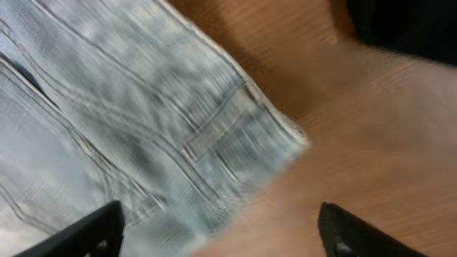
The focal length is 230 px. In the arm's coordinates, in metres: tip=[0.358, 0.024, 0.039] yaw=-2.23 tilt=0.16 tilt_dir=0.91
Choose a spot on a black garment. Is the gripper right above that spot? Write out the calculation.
Black garment: at (408, 26)
Going straight down, the gripper lands at: (239, 151)
Gap right in the image ≈ 0.067 m
Gap up in the image ≈ 0.071 m
Image right, in the arm's axes = (cos(yaw), sin(yaw)) = (cos(-2.23), sin(-2.23)) = (-0.612, -0.790)
Image up, in the arm's axes = (-sin(yaw), cos(yaw)) = (0.790, -0.612)
Move = gap right · image right + gap up · image up = 0.067 · (-0.612, -0.790) + 0.071 · (0.790, -0.612) = (0.015, -0.096) m
Target = tip + move = (0.358, 0.024) + (0.015, -0.096) = (0.373, -0.072) m
Distance to move = √(0.015² + (-0.096)²) = 0.097 m
Lined up (within 0.02 m)? 0.097 ≥ 0.02, so no
